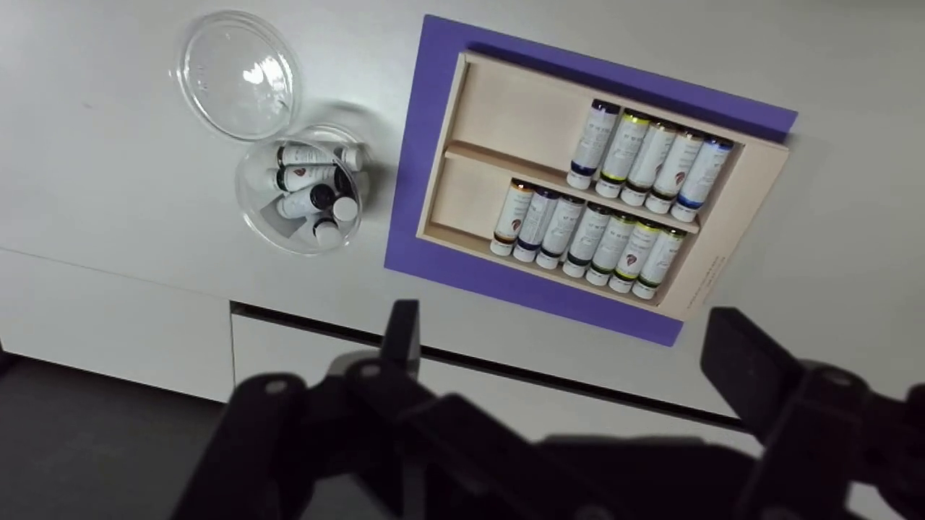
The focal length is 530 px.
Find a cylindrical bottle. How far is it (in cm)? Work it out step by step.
Pixel: (518, 197)
Endpoints: (499, 255), (524, 182)
Size in the image = √((524 - 499)² + (255 - 182)²) = 77 px
Actual size ≈ 7.7 cm
Depth = focal length × actual size / size in the image = 530 × 7.7 / 77 = 53.0 cm
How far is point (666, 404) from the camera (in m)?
0.63
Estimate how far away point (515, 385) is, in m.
0.64
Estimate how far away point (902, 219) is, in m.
0.48
